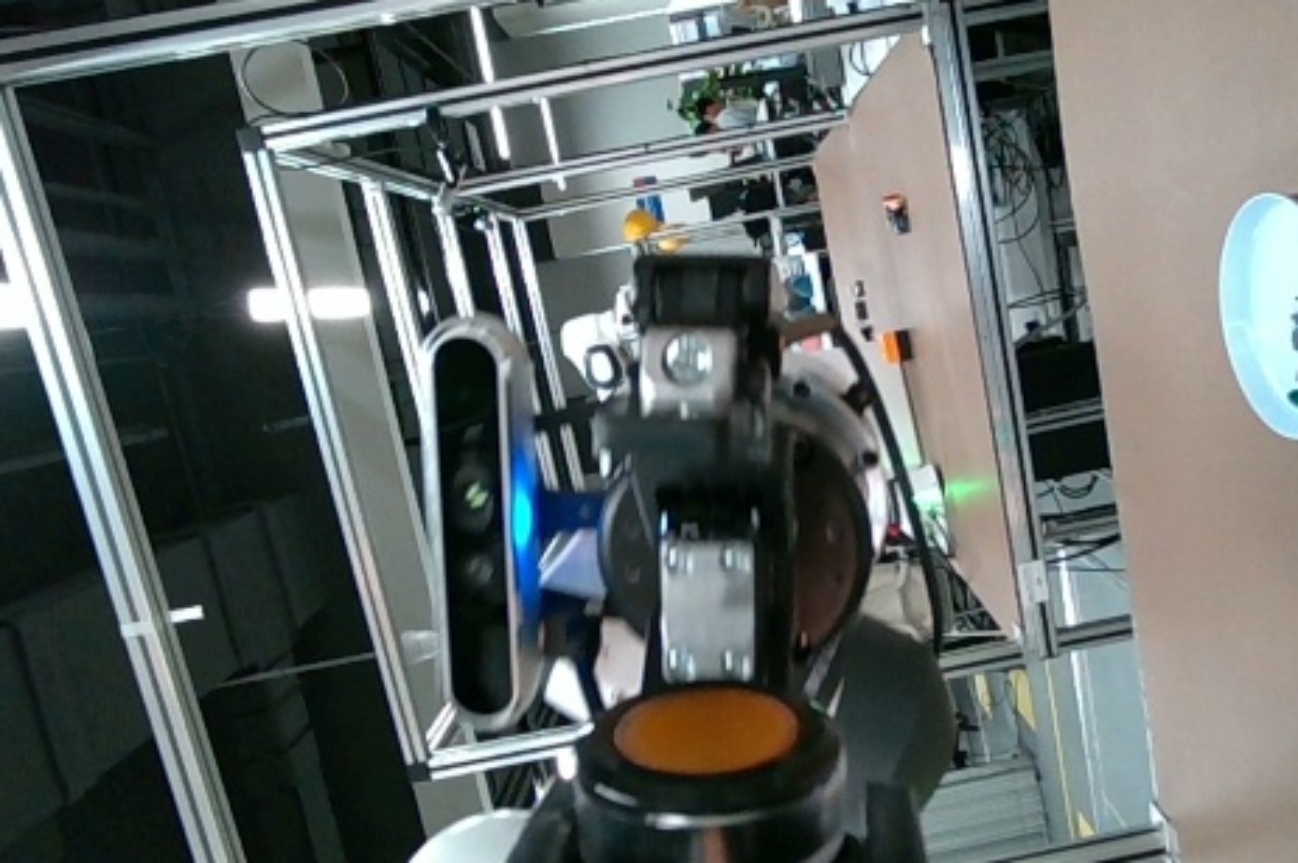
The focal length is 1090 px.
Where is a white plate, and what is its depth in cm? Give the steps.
Location: (1285, 256)
Opposite edges: (1293, 200), (1293, 438)
Apparent span = 438 - 200 = 238 px
Actual span ≈ 17.7 cm
Depth = focal length * actual span / apparent span = 1090 * 17.7 / 238 = 81.1 cm
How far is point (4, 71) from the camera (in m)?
1.149
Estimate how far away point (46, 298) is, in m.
1.185
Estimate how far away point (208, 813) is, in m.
1.303
